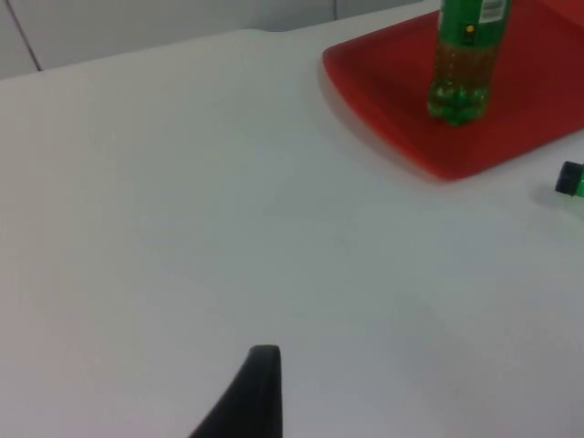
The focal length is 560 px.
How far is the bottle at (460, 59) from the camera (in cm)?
52.3
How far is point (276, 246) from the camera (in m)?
0.500
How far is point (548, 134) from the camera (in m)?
0.573
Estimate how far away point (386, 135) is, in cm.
57.1
